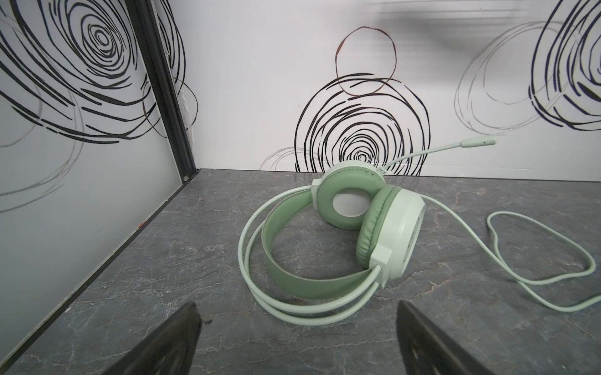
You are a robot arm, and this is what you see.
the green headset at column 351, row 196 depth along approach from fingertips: 19.6 centimetres.
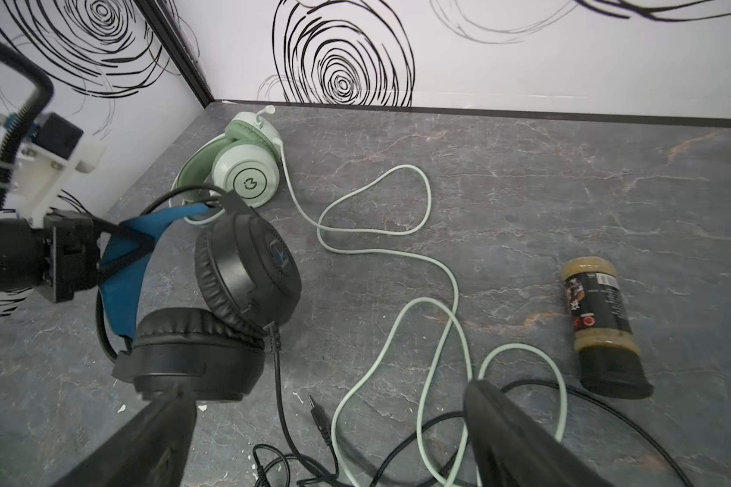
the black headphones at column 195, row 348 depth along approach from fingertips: 8.0 centimetres.
